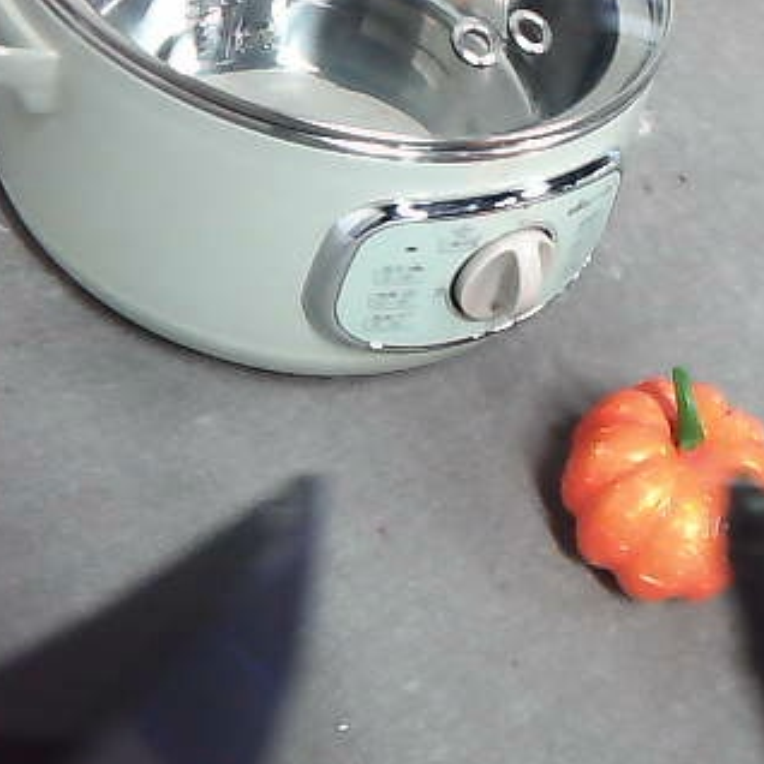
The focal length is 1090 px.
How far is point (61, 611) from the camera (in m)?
0.345
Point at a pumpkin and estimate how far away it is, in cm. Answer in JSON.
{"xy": [671, 488], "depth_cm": 38.3}
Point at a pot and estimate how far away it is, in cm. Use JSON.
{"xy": [270, 169], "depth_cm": 32.3}
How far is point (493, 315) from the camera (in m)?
0.385
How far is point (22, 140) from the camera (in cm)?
36.7
